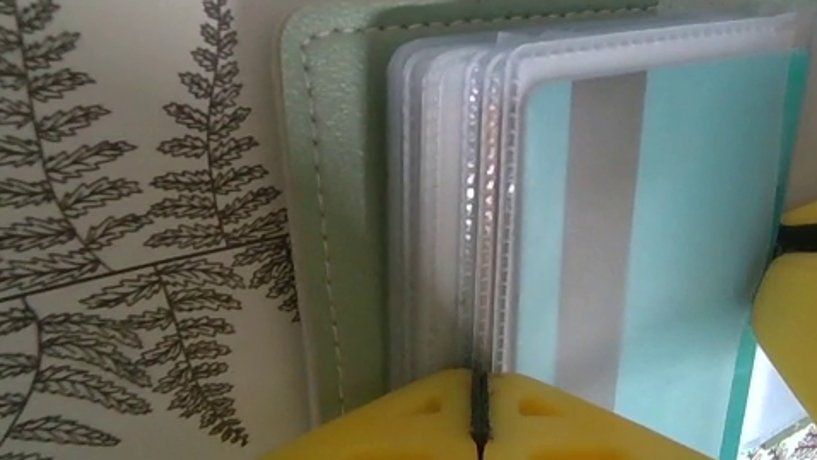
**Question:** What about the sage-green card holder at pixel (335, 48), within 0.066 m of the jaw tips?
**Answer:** Yes.

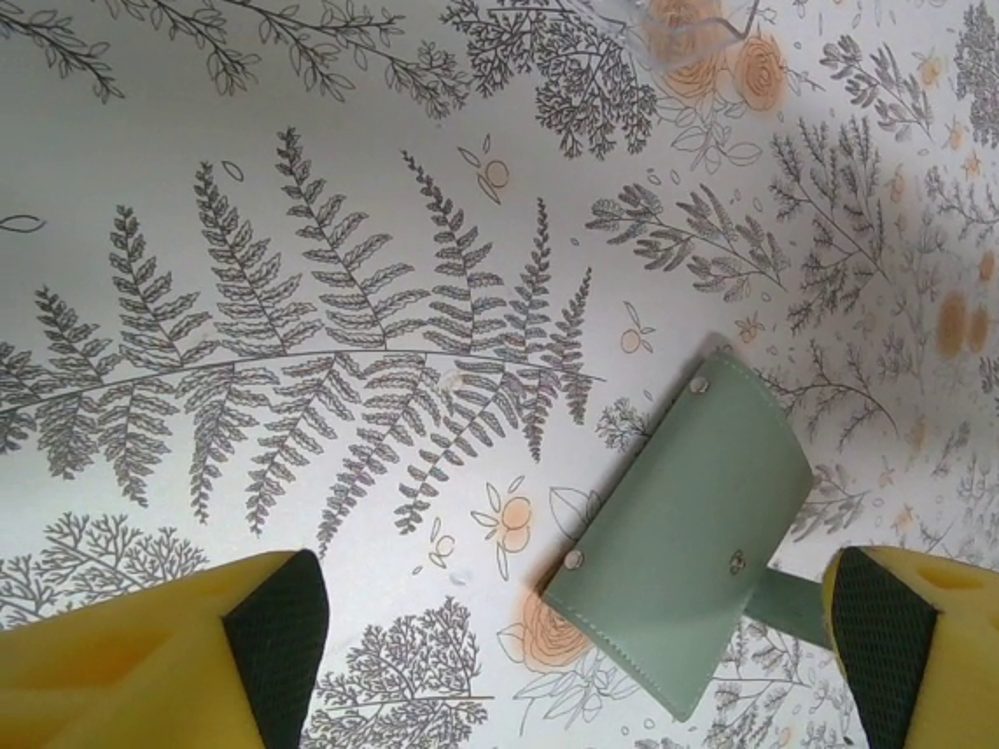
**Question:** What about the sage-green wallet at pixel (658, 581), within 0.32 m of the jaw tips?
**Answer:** Yes.

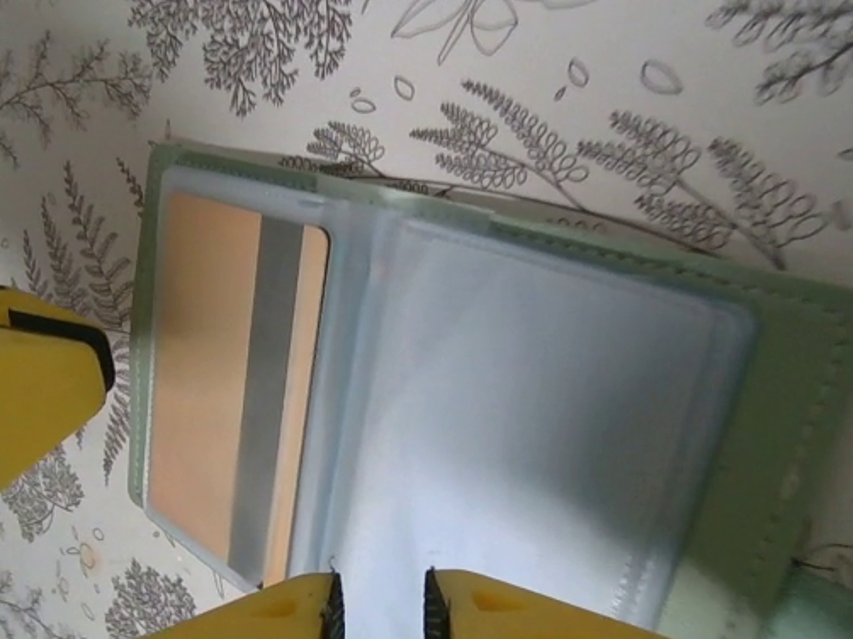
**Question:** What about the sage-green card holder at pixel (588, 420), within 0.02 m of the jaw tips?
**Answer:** No.

